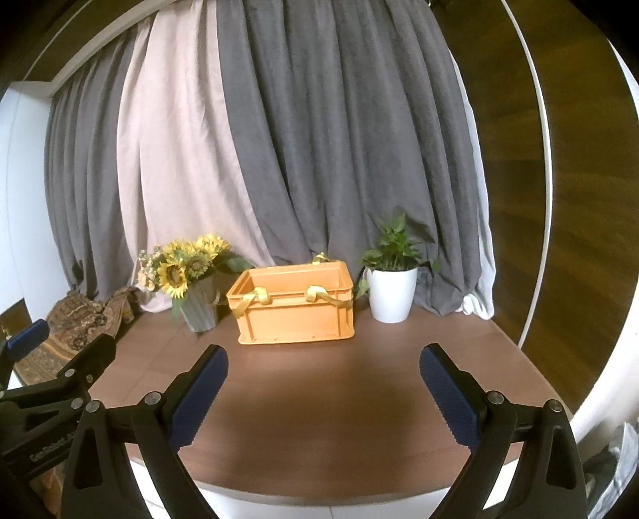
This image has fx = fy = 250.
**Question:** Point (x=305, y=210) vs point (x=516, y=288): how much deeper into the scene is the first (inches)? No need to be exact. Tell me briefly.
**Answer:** Estimated 9 inches.

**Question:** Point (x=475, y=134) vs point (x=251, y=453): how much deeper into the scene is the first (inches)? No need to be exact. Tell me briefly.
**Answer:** Estimated 8 inches.

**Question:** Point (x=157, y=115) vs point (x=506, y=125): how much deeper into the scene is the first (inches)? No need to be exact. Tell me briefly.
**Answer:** Estimated 6 inches.

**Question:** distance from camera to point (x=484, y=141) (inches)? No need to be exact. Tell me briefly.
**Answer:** The depth is 19 inches.

